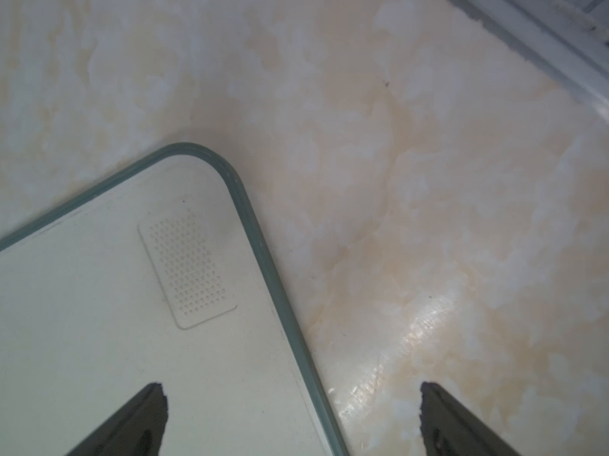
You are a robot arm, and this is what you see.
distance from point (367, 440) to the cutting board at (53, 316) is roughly 22.8 centimetres
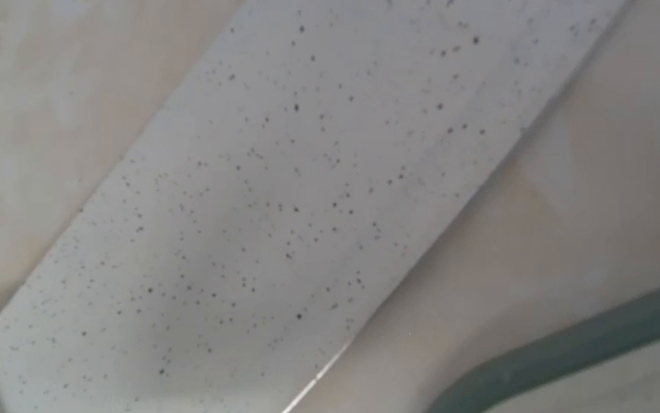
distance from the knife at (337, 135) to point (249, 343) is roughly 5.2 centimetres
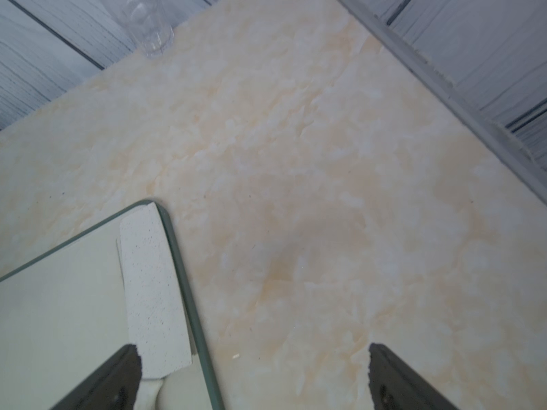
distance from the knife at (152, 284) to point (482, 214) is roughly 33.5 centimetres
